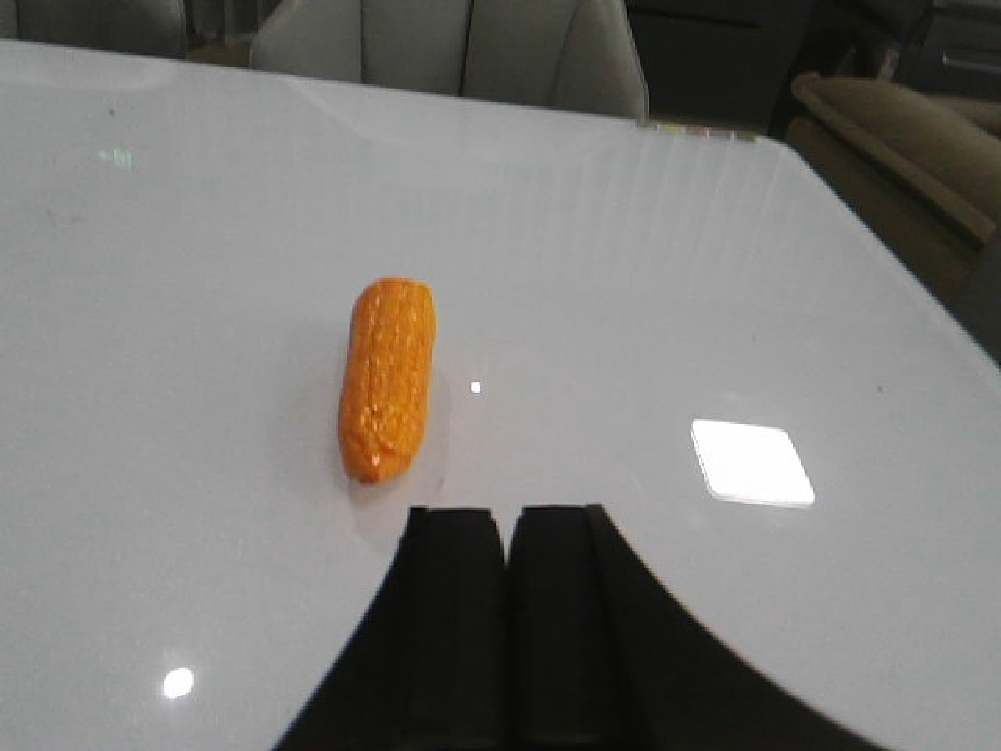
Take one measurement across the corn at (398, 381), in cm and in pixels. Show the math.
Real span: about 4.0 cm
Edges: (344, 376), (430, 385)
Span in the image = sqrt((430 - 344)^2 + (385 - 376)^2) = 86 px
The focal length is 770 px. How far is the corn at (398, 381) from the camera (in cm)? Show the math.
Distance = focal length * real span / span in the image = 770 * 4.0 / 86 = 35.8 cm
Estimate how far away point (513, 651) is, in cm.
8.5
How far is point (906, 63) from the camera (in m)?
1.632
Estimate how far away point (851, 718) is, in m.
0.280
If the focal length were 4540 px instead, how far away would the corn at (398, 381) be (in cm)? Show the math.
Distance = focal length * real span / span in the image = 4540 * 4.0 / 86 = 211.2 cm
